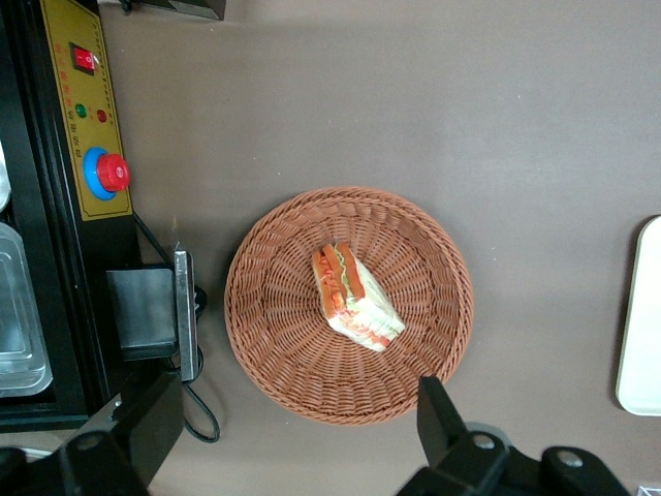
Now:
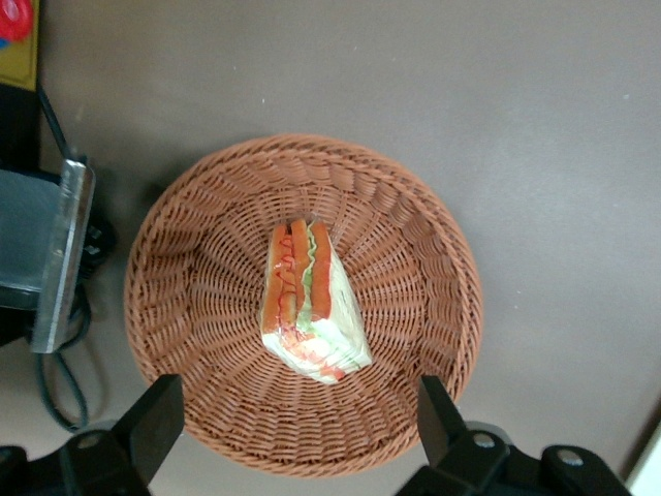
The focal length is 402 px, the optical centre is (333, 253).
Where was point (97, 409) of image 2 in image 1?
[222, 422]
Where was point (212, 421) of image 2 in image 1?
[308, 400]
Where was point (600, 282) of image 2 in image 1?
[548, 224]
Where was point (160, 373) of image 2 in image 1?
[264, 376]
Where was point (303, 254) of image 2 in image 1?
[337, 266]
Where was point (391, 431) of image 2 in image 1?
[433, 370]
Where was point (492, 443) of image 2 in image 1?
on the gripper
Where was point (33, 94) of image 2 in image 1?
[131, 216]
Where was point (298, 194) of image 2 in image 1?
[321, 228]
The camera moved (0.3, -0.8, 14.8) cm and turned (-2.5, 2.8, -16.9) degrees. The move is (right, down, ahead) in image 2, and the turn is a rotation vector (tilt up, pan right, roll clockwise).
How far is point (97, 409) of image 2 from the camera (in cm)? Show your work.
Match in image 1: (222, 422)
Lens distortion: small
Without the rotation = (222, 422) rotated by (2.5, -2.8, 16.9) degrees = (161, 362)
Disparity in x = 161 - 97 = 64 px
Pixels from centre = 161 - 333 = -172 px
Depth = (focal length · move right - pixels from centre · move ahead) / disparity = (402 · 0.3 - (-172) · 14.8) / 64 = (120.6 - (-2545.6)) / 64 = 2666.2 / 64 = 41.7 cm
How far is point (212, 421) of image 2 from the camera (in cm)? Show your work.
Match in image 1: (308, 400)
Lens distortion: small
Without the rotation = (308, 400) rotated by (2.5, -2.8, 16.9) degrees = (250, 365)
Disparity in y = 365 - 421 = -56 px
Pixels from centre = 365 - 253 = 112 px
Depth = (focal length · move down - pixels from centre · move ahead) / disparity = (402 · (-0.8) - 112 · 14.8) / (-56) = (-321.6 - 1657.6) / (-56) = -1979.2 / (-56) = 35.3 cm
